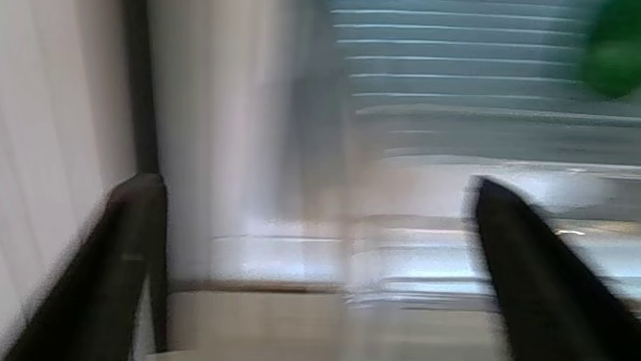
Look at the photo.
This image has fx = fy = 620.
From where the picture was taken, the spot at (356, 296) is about 15 inches away.
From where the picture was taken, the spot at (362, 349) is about 14 inches away.
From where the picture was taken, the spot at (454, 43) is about 12 inches away.
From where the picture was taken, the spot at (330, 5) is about 11 inches away.
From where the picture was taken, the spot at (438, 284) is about 15 inches away.
